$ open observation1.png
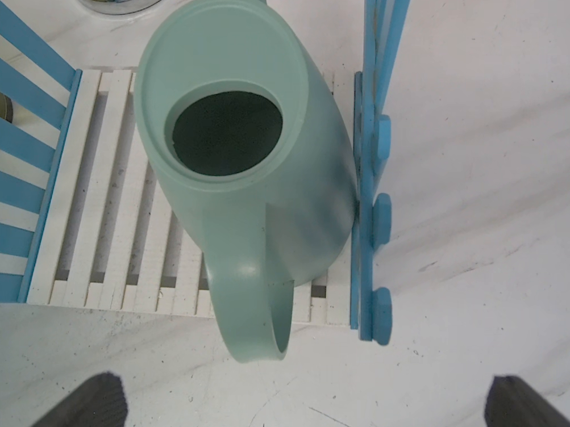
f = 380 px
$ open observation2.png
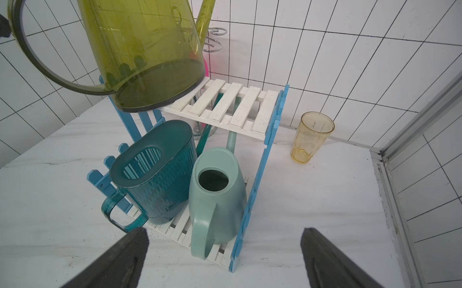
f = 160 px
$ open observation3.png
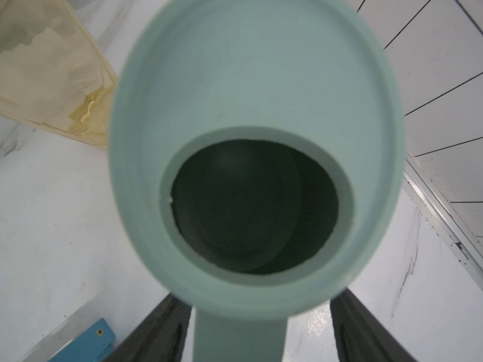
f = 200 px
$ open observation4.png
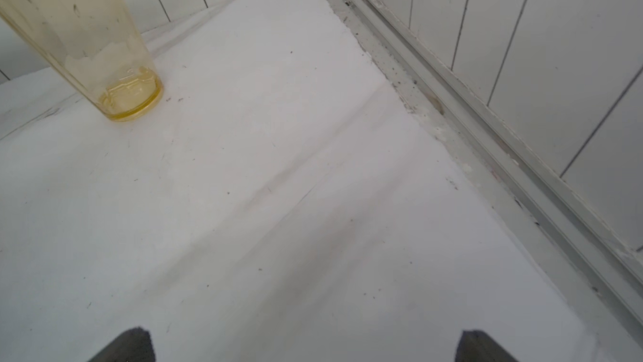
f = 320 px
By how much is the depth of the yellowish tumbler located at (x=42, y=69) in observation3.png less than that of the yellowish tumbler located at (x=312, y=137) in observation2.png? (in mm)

323 mm

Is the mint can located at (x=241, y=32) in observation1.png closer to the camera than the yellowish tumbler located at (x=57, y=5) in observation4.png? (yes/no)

yes

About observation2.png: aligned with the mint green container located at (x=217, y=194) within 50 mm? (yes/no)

no

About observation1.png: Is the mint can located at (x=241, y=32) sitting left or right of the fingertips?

left

